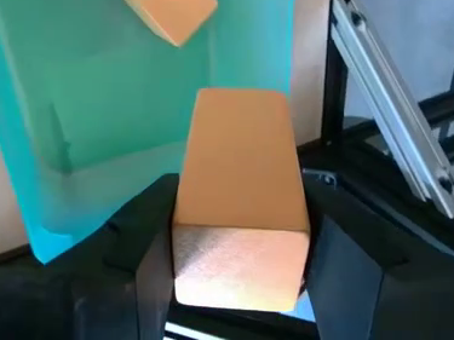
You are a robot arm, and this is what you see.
Which of the image's two halves, right or left, should you print if you want the part of the green tray located at column 90, row 49 in the print?
(A) right
(B) left
Answer: B
Is the strip of image to the left of the green tray located at column 90, row 49 wider than the strip to its right?
(A) yes
(B) no
Answer: B
